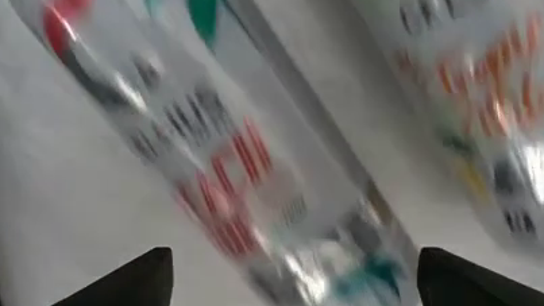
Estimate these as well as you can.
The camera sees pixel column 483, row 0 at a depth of 12.7 cm.
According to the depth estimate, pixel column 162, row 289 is 9.4 cm from the camera.
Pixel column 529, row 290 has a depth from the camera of 8.0 cm.
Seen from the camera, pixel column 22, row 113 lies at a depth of 17.1 cm.
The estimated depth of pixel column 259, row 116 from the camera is 13.0 cm.
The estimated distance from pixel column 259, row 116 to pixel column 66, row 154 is 9.5 cm.
